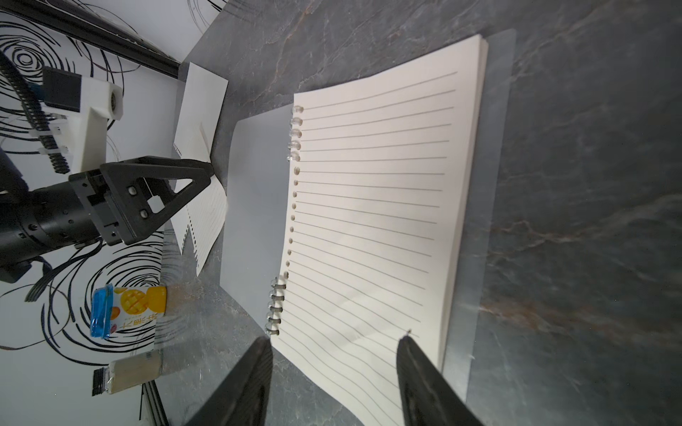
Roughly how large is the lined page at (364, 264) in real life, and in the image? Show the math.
True size ≈ 21.2 cm
Edge pixels: (345, 405), (391, 69)
Apparent size = sqrt((391 - 345)^2 + (405 - 69)^2) = 339 px
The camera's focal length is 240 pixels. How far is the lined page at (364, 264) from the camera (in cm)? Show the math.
Distance from the camera = focal length * true size / apparent size = 240 * 21.2 / 339 = 15.0 cm
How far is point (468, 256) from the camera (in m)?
0.117
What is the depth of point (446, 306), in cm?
12.2
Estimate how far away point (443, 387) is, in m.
0.067
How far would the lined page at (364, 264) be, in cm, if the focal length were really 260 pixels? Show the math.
Distance from the camera = focal length * true size / apparent size = 260 * 21.2 / 339 = 16.3 cm
